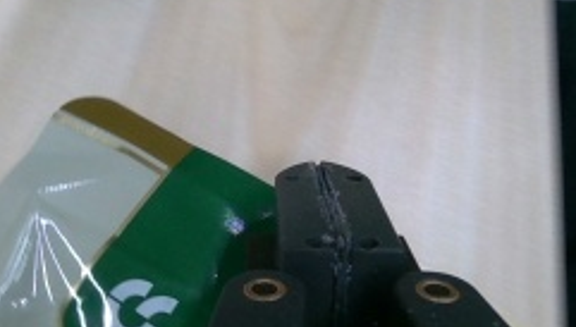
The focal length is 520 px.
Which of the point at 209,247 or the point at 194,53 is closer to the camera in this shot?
the point at 209,247

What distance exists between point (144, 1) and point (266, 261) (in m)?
0.081

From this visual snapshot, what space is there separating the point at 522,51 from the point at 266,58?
2.73 inches

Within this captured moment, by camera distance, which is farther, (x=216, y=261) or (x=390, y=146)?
(x=390, y=146)

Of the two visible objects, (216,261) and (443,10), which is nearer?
(216,261)

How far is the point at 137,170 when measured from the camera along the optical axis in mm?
107

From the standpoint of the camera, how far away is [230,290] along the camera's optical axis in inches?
2.74

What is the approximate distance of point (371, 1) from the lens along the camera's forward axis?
0.141 m

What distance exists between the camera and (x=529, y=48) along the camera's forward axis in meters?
0.142

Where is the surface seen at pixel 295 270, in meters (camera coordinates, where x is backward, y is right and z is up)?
(-0.076, 0.001, -0.016)

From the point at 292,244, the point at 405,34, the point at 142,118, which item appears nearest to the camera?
the point at 292,244

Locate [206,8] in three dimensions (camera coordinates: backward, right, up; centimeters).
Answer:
(-13.4, -2.1, 4.0)

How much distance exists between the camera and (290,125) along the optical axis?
124 millimetres

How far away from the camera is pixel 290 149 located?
12.2 cm

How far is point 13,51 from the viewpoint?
0.122 m

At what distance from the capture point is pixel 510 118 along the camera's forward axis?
13.3cm

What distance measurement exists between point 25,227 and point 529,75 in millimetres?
127

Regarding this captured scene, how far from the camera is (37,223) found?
0.100 metres

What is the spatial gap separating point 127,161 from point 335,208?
47mm

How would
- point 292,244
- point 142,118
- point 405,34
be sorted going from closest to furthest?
point 292,244, point 142,118, point 405,34

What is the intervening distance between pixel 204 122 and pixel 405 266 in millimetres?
62

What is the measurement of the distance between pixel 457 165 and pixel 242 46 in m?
0.060

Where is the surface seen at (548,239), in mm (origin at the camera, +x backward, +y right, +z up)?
(-121, 60, -18)
